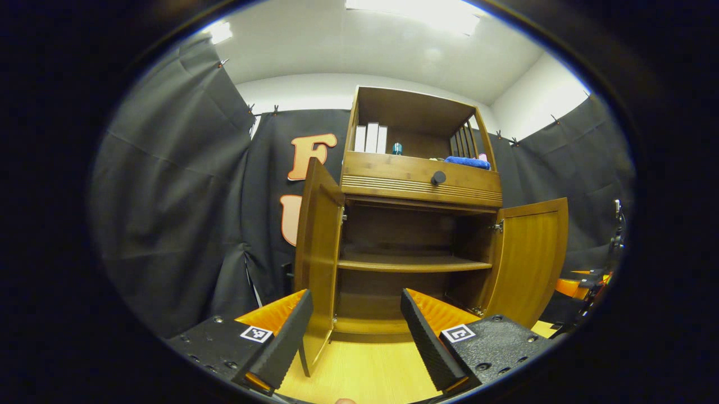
1. Does the folded blue cloth near (467, 161) lie beyond 9 inches of the camera?
yes
2. Say whether the dark round knob near (437, 178) is located less than 30 inches from the camera that shot this.
yes
3. Judge whether the shoe cabinet near (416, 224) lies more than 20 inches away from the camera.
yes
4. distance the shoe cabinet near (416, 224) and the dark round knob near (437, 178)
Answer in inches. Roughly is fine. Leave out the unit.
16
5. Estimate the real-world distance between the surface at (428, 139) and the folded blue cloth near (467, 161). Answer in inches. Roughly is fine. Leave out the unit.
19
6. What's the depth of the surface at (457, 261) in this frame? Answer in inches. Roughly is fine. Leave out the unit.
23
